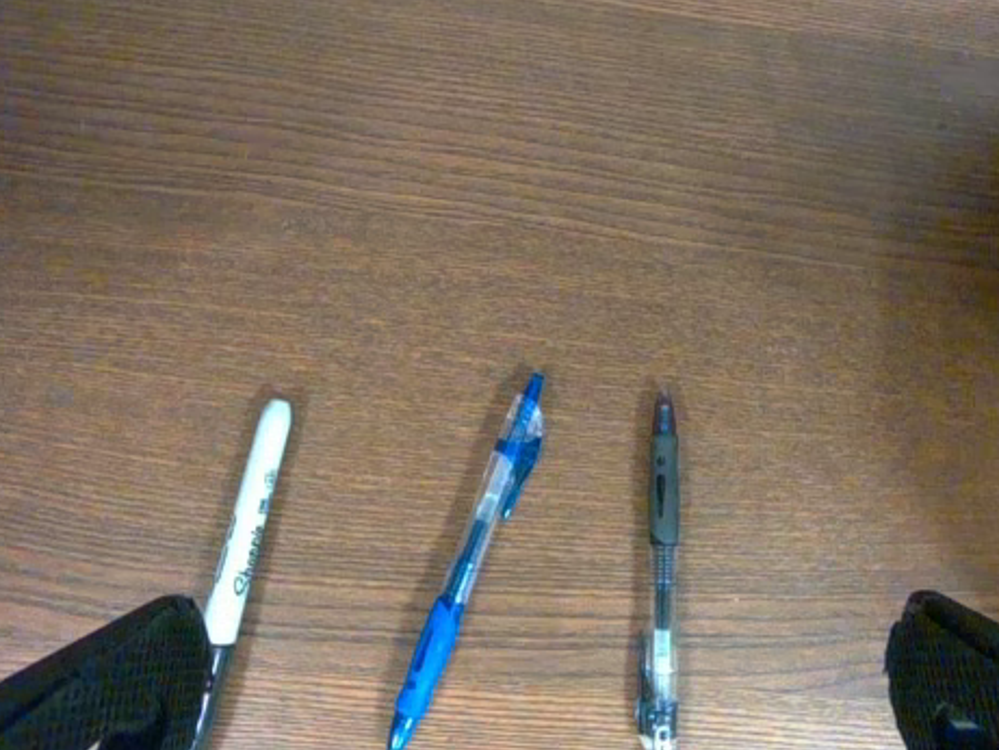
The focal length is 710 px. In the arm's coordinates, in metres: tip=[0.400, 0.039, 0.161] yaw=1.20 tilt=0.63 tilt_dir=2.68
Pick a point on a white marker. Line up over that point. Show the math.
White marker: pixel (243, 545)
Going straight down, the gripper lands at: (527, 550)
Error right in the image: about -0.099 m
Error up in the image: about 0.001 m
Image right, in the arm's axes = (cos(yaw), sin(yaw)) = (cos(1.20), sin(1.20)) = (0.362, 0.932)
Image up, in the arm's axes = (-sin(yaw), cos(yaw)) = (-0.932, 0.362)
Move = error right * image right + error up * image up = -0.099 * (0.362, 0.932) + 0.001 * (-0.932, 0.362) = (-0.037, -0.092) m
New position = tip + move = (0.400, 0.039) + (-0.037, -0.092) = (0.363, -0.053) m
Length of the move = sqrt((-0.037)^2 + (-0.092)^2) = 0.099 m
Lined up already (within 0.02 m)? 0.099 >= 0.02, so no
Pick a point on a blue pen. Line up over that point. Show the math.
Blue pen: pixel (512, 460)
Going straight down, the gripper lands at: (527, 550)
Error right in the image: about -0.006 m
Error up in the image: about 0.033 m
Image right, in the arm's axes = (cos(yaw), sin(yaw)) = (cos(1.20), sin(1.20)) = (0.362, 0.932)
Image up, in the arm's axes = (-sin(yaw), cos(yaw)) = (-0.932, 0.362)
Move = error right * image right + error up * image up = -0.006 * (0.362, 0.932) + 0.033 * (-0.932, 0.362) = (-0.033, 0.006) m
New position = tip + move = (0.400, 0.039) + (-0.033, 0.006) = (0.367, 0.045) m
Length of the move = sqrt((-0.033)^2 + 0.006^2) = 0.034 m
Lined up already (within 0.02 m)? 0.034 >= 0.02, so no
